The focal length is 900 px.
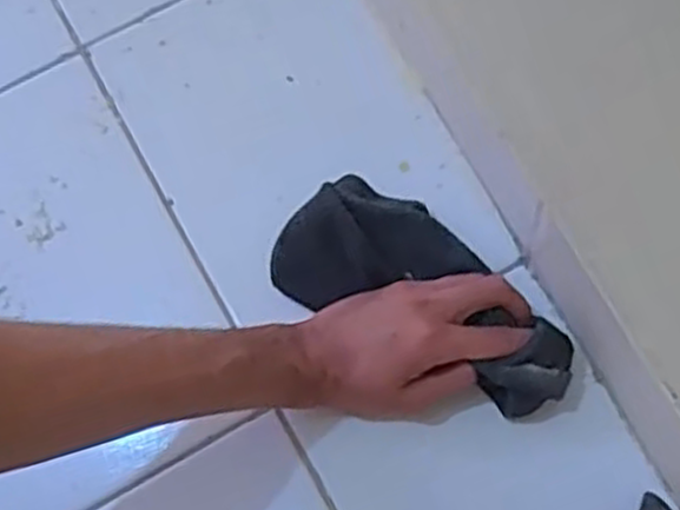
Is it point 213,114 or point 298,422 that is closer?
point 298,422

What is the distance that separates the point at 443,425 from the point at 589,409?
0.308 feet

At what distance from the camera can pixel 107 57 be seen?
2.235ft

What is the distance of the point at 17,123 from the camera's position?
2.202 feet

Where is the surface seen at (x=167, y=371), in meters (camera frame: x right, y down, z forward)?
(-0.087, 0.060, 0.467)

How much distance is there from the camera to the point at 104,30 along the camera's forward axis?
69.4 cm

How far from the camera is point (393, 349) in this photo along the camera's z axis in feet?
1.738

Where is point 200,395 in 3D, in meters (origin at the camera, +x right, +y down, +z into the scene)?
(-0.074, 0.076, 0.489)

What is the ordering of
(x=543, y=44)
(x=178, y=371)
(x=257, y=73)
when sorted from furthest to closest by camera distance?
(x=257, y=73) > (x=543, y=44) > (x=178, y=371)

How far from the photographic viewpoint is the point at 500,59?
2.043 feet

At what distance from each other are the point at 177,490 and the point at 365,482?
0.120m

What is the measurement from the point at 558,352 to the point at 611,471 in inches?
3.16

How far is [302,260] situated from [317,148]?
0.290 ft

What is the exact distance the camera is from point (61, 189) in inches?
25.60

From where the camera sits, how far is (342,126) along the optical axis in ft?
2.103

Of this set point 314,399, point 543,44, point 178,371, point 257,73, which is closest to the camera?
point 178,371

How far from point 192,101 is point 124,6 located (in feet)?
0.330

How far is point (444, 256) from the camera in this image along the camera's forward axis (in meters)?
0.580

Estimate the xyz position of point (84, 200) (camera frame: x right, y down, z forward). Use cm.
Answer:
(-17.6, -3.7, 64.8)

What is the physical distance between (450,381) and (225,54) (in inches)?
11.76

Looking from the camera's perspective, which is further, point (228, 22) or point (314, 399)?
point (228, 22)

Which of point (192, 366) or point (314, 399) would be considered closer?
point (192, 366)

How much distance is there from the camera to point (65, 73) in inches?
26.73
